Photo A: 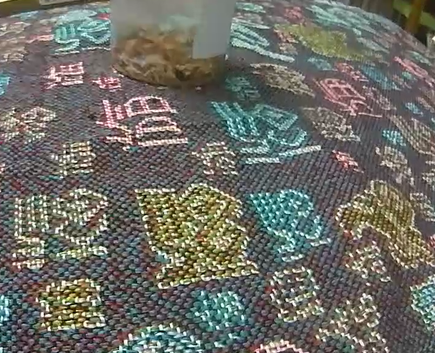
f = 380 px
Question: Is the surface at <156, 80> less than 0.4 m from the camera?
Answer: Yes.

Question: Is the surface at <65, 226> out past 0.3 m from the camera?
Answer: No.

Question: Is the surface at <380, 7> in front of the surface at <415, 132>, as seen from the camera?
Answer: No.

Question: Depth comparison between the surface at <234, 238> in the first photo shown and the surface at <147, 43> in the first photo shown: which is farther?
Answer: Looking at the surface at <234, 238> in the first photo shown and the surface at <147, 43> in the first photo shown, the one further back is the surface at <147, 43> in the first photo shown.

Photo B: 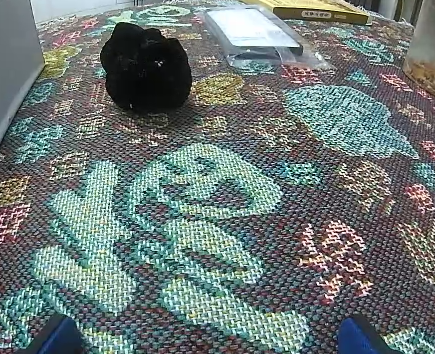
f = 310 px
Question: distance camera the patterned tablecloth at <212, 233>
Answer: From the lens, the patterned tablecloth at <212, 233> is about 0.135 m away.

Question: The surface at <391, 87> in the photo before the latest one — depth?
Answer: The distance from the camera to the surface at <391, 87> in the photo before the latest one is 0.333 m.

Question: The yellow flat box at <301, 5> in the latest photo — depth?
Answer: The yellow flat box at <301, 5> in the latest photo is at a depth of 0.397 m.

